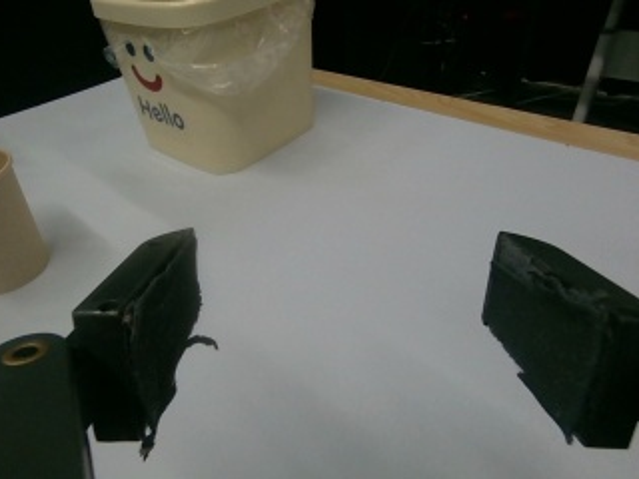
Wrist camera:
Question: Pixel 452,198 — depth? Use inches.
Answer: 13.8 in

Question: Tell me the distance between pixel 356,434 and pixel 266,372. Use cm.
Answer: 5.8 cm

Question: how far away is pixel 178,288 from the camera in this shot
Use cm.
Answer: 8.5 cm

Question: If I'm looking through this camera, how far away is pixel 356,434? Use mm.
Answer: 207 mm

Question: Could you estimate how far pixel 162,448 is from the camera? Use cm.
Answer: 20.5 cm

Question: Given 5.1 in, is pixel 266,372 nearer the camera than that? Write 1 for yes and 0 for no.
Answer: 0

